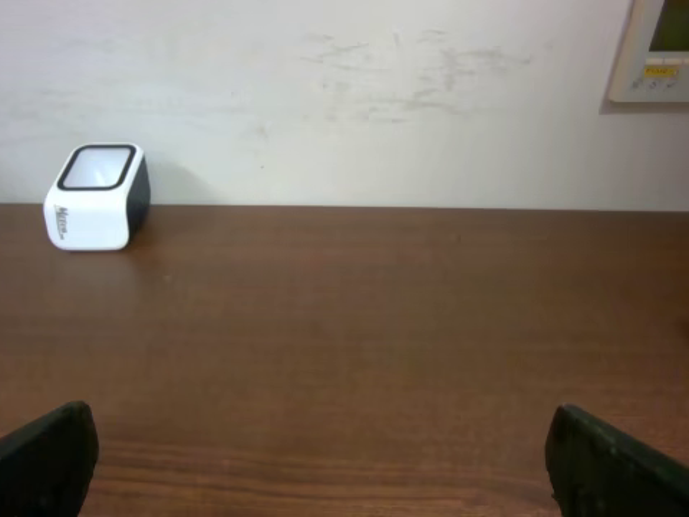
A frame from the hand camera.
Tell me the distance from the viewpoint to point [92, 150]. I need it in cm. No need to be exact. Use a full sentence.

The z-distance from the camera to point [92, 150] is 55 cm.

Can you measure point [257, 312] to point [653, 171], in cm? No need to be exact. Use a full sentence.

The estimated distance from point [653, 171] to point [257, 312] is 55 cm.

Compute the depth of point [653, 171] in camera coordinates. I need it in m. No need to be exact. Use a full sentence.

Point [653, 171] is at a depth of 0.63 m.

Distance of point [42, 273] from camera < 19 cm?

No

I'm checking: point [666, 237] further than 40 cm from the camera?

Yes

